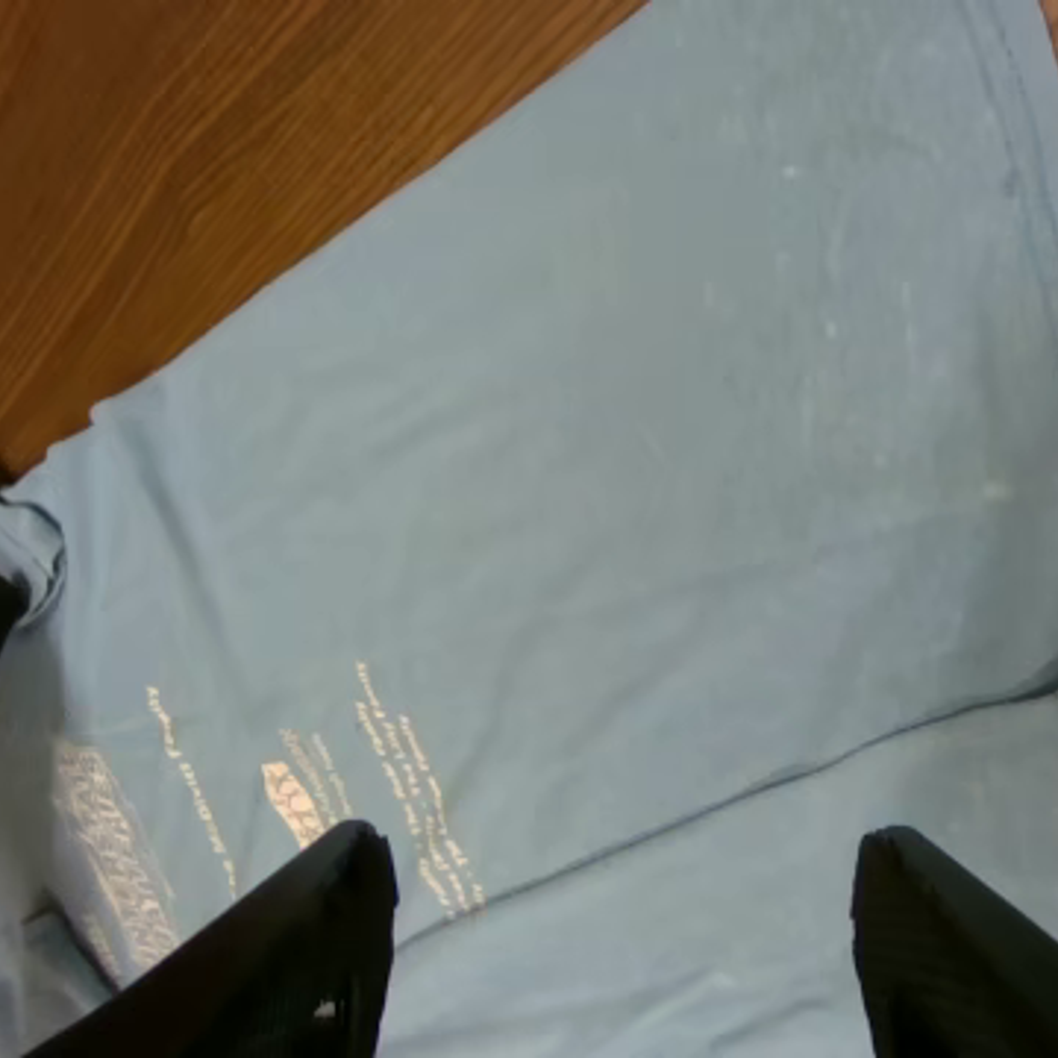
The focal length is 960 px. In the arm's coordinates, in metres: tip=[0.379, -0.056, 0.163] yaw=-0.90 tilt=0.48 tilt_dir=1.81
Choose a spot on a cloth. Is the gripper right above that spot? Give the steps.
Cloth: at (624, 501)
Going straight down, the gripper lands at: (910, 523)
Offset right in the picture: about -0.082 m
Offset up in the picture: about -0.002 m
Picture right, in the arm's axes = (cos(yaw), sin(yaw)) = (cos(-0.90), sin(-0.90)) = (0.622, -0.783)
Picture up, in the arm's axes = (-sin(yaw), cos(yaw)) = (0.783, 0.622)
Move = offset right * picture right + offset up * picture up = -0.082 * (0.622, -0.783) + (-0.002) * (0.783, 0.622) = (-0.053, 0.063) m
Goal = tip + move = (0.379, -0.056) + (-0.053, 0.063) = (0.326, 0.007) m
Distance to move = sqrt((-0.053)^2 + 0.063^2) = 0.082 m
Lined up (within 0.02 m)? 0.082 >= 0.02, so no
